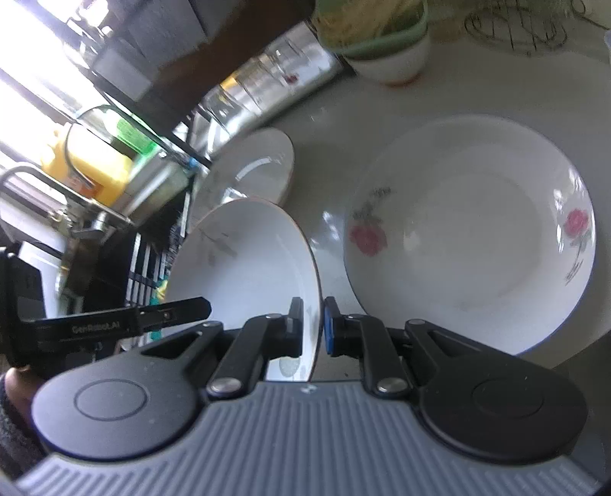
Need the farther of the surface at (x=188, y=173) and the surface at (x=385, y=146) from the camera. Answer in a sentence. Comparing how far the surface at (x=188, y=173) and the surface at (x=385, y=146) are from the camera, the farther is the surface at (x=188, y=173).
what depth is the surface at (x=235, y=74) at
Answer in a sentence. From the lens, the surface at (x=235, y=74) is about 15.9 in away.
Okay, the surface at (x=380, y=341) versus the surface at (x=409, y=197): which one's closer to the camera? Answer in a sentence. Between the surface at (x=380, y=341) and the surface at (x=409, y=197), the one more in the foreground is the surface at (x=380, y=341).
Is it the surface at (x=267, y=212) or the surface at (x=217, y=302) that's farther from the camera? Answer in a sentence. Checking the surface at (x=267, y=212) against the surface at (x=217, y=302), the farther from the camera turns out to be the surface at (x=217, y=302).
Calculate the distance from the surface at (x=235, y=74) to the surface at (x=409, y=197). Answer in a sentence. The vector from the surface at (x=235, y=74) to the surface at (x=409, y=197) has a length of 14.0 in.
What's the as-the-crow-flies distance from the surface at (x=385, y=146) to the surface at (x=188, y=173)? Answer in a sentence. The real-world distance between the surface at (x=385, y=146) and the surface at (x=188, y=173) is approximately 16.4 in.
